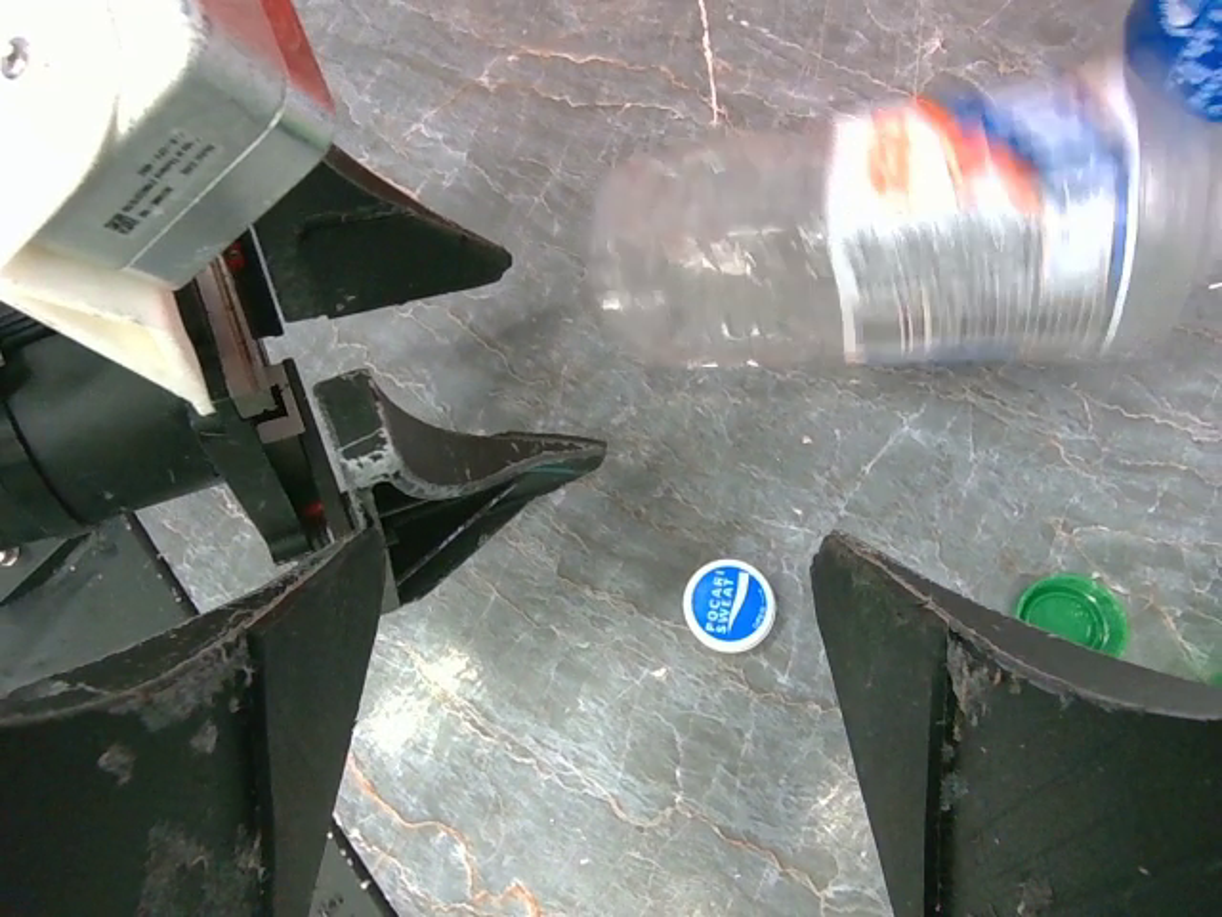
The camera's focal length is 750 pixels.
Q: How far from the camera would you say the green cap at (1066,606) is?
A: Roughly 0.234 metres from the viewpoint.
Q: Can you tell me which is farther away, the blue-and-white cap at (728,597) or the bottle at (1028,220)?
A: It would be the blue-and-white cap.
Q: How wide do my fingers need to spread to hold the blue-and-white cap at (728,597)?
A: Approximately 0.029 metres.
